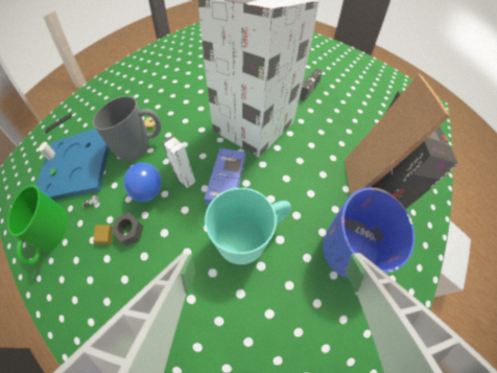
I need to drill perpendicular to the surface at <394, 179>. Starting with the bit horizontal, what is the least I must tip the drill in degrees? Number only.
0
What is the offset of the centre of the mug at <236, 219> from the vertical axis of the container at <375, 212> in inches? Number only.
6
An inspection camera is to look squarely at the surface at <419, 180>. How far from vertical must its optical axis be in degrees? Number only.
90
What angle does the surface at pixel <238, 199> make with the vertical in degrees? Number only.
3
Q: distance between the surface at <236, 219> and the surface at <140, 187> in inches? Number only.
5
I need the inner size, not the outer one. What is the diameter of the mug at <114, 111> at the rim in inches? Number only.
3
